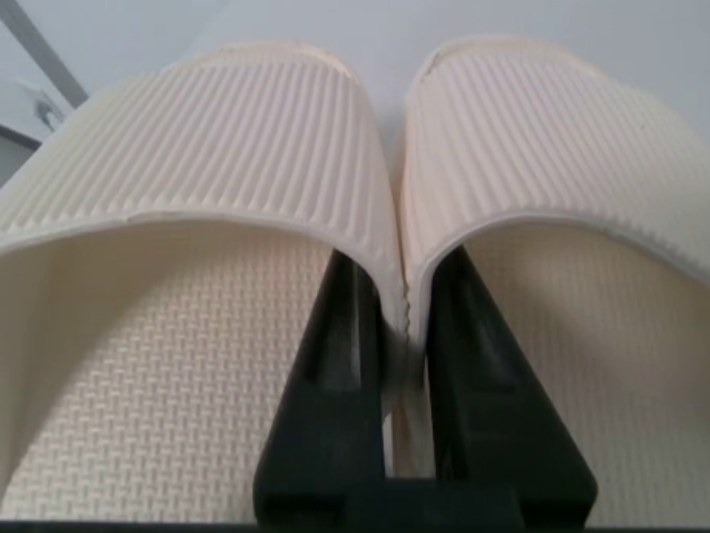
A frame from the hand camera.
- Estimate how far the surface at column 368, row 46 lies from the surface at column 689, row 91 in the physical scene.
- 0.176 m
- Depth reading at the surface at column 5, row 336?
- 0.119 m
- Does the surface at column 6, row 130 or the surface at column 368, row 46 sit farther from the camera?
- The surface at column 6, row 130
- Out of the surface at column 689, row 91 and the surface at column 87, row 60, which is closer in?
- The surface at column 689, row 91
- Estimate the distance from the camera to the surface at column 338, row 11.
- 0.306 m
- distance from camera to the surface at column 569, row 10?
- 0.298 m
